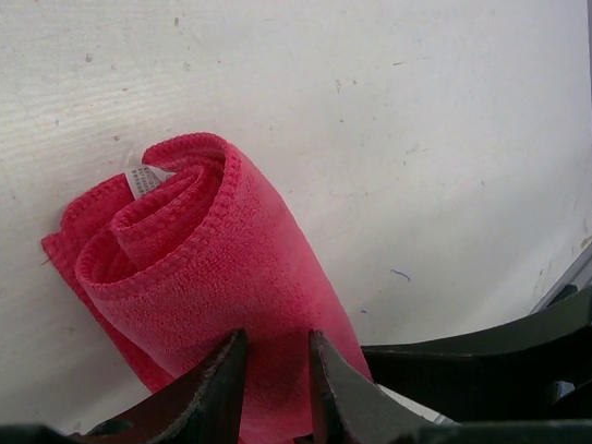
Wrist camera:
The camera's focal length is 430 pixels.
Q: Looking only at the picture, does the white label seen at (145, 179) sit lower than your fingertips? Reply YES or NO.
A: NO
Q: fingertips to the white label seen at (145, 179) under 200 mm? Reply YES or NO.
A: YES
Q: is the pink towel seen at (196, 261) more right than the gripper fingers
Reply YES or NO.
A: NO
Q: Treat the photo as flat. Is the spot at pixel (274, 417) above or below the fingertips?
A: below
